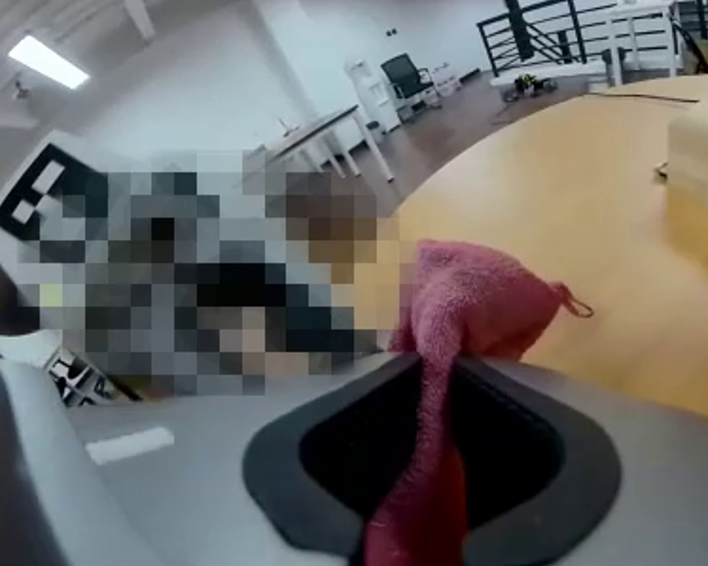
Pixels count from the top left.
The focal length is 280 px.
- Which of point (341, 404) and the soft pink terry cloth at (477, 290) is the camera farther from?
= soft pink terry cloth at (477, 290)
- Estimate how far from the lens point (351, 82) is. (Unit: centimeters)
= 335.4
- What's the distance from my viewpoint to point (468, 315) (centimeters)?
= 10.7
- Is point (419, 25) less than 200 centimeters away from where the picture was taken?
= No.
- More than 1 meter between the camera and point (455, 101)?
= Yes.
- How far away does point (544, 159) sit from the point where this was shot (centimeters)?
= 34.8
